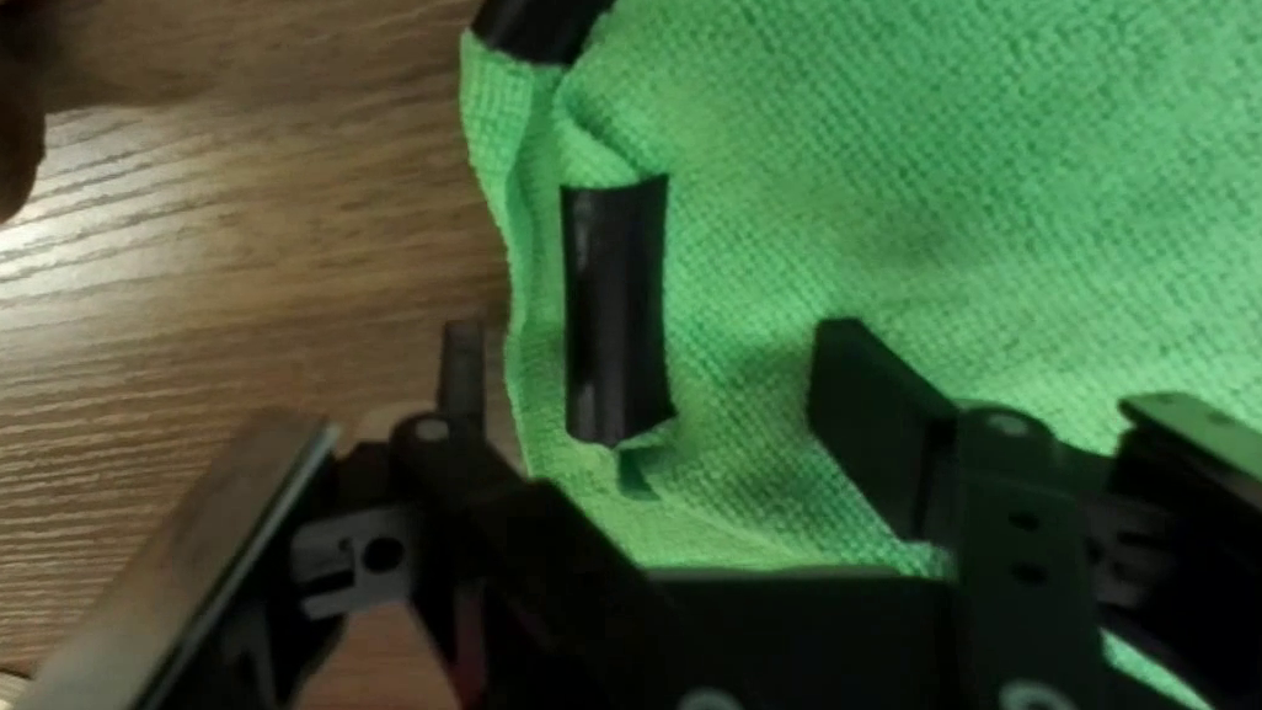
- If a crop mistakenly cut the part of the cloth at (935,59) out of the photo, which half was removed, right or left?
- right
- Hit the cloth at (935,59) sideways toward the nearest side edge of the frame. Which way is that, left or right?
- right
